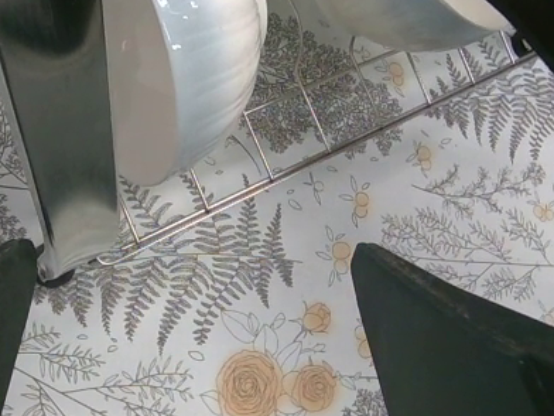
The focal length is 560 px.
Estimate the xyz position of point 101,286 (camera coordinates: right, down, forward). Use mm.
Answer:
(-92, 41, 282)

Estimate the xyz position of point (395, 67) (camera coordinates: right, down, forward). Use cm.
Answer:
(7.9, -9.6, 38.8)

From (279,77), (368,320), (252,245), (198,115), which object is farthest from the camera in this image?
(279,77)

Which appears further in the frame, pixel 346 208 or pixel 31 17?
pixel 346 208

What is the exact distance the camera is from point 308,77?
0.36 m

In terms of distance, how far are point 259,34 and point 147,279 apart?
0.15 meters

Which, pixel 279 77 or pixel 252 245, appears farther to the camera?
pixel 279 77

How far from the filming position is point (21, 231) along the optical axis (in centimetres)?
26.7

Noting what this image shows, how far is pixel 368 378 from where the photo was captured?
0.35m

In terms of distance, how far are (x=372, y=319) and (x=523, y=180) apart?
0.33 metres

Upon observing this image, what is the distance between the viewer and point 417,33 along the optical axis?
25.5 centimetres

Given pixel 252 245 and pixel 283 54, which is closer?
pixel 252 245

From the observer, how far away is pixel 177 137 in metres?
0.18

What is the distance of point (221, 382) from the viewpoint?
0.30 metres

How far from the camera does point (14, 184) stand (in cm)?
26.8

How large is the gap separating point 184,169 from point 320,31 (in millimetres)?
201

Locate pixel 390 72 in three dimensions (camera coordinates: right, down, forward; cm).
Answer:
(7.6, -9.1, 38.5)

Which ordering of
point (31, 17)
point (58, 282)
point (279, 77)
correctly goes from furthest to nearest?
point (279, 77) → point (58, 282) → point (31, 17)

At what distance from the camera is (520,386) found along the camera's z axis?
3.10 inches

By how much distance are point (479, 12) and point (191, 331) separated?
0.21m

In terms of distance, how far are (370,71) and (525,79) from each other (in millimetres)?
138

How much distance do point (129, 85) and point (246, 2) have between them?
0.160 feet

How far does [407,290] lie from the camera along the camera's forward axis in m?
0.12
